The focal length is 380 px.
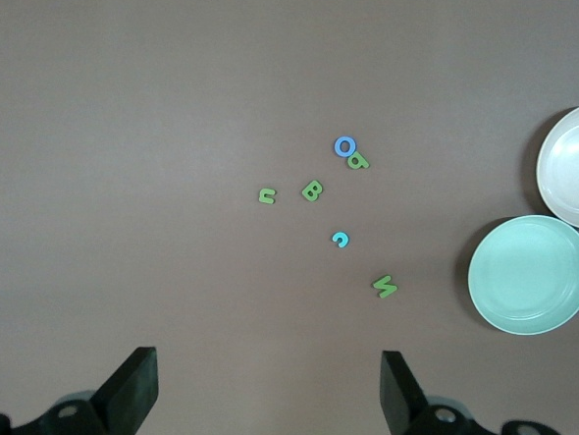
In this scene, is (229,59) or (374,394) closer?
(229,59)

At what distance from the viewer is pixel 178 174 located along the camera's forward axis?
24.91 inches

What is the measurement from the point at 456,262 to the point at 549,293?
163mm

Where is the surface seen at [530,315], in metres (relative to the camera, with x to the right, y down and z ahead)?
(0.405, 0.165, 0.626)

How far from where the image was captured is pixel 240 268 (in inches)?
25.42

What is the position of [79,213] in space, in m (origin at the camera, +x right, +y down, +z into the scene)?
(-0.355, -0.007, 0.646)

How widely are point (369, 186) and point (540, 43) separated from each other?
1.124 ft

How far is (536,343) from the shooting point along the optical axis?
0.640 meters

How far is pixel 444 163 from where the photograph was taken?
614 mm

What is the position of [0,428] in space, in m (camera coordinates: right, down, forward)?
(-0.073, 0.054, 0.096)

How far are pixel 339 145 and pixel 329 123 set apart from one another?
40 mm

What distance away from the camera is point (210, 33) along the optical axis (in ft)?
1.992

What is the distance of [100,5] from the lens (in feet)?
1.998

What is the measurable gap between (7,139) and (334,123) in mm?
544

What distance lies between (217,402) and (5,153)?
0.560 meters

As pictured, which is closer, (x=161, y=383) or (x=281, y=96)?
(x=281, y=96)

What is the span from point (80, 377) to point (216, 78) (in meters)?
0.577

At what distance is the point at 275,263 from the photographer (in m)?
0.642

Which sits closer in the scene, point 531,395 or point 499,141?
point 499,141

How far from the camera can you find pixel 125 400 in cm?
12.1

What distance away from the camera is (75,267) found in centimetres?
65.7
